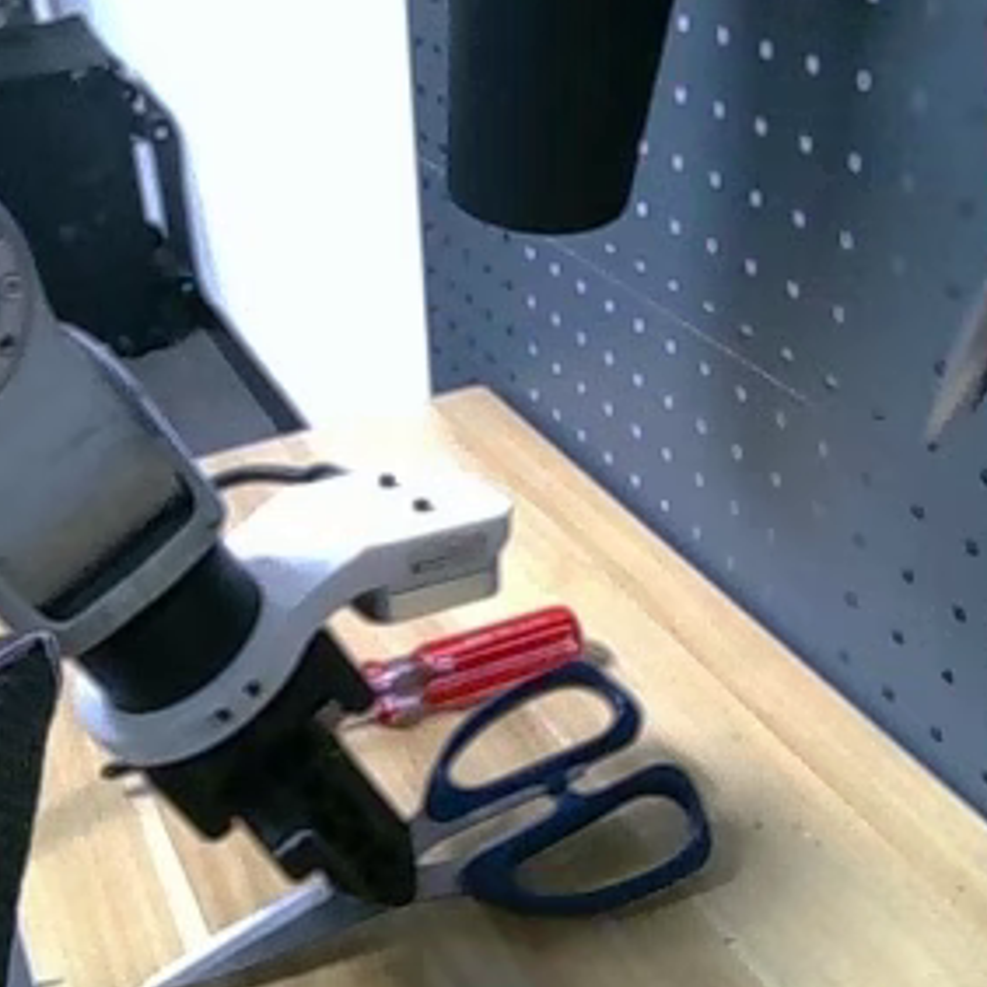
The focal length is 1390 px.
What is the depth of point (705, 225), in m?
0.50
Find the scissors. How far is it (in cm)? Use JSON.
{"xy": [288, 936], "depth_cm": 40.3}
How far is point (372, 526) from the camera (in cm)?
35.9
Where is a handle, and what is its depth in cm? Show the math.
Position in the image: (498, 873)
Edges: (463, 891), (703, 815)
Span in pixels = sqrt((703 - 463)**2 + (891 - 815)**2) = 252 px
True span ~ 8.2 cm
Distance from the camera = focal length * true span / span in pixels = 1390 * 8.2 / 252 = 45.2 cm
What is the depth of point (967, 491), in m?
0.41
